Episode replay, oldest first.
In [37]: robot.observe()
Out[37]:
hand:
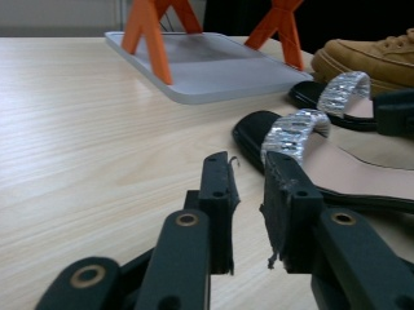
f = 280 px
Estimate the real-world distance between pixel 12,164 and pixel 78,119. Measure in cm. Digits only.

7.1

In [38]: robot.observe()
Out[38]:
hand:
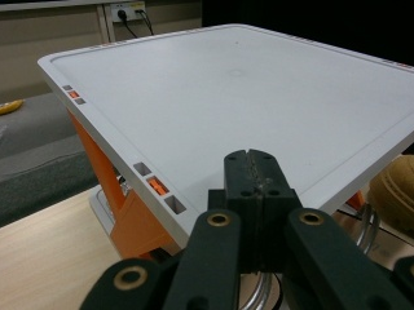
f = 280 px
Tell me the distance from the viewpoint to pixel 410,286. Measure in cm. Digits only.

5.0

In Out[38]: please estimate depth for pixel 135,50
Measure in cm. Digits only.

26.8

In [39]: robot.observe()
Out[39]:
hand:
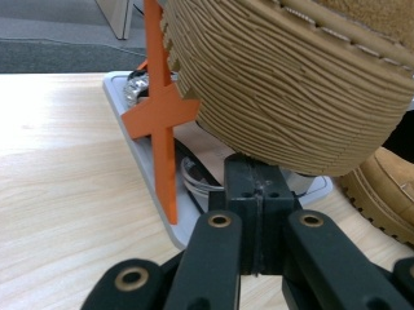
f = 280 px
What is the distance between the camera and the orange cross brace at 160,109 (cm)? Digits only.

23.7

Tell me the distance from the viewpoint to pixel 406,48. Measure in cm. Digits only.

9.8

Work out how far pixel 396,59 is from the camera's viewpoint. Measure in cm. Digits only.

9.6

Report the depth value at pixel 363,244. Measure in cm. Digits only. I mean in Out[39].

33.8

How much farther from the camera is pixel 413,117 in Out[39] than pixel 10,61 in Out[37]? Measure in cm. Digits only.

54.6

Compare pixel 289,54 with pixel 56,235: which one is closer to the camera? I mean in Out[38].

pixel 289,54

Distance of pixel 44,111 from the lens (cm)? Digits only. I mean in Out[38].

186.8

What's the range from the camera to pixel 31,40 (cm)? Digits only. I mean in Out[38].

120.7

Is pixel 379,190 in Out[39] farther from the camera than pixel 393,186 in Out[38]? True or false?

true

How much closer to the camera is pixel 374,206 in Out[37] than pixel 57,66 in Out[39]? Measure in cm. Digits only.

111.1

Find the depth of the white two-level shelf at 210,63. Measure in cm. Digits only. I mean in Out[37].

40.3

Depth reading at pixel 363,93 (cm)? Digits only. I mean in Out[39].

9.9

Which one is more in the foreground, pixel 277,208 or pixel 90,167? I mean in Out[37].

pixel 277,208

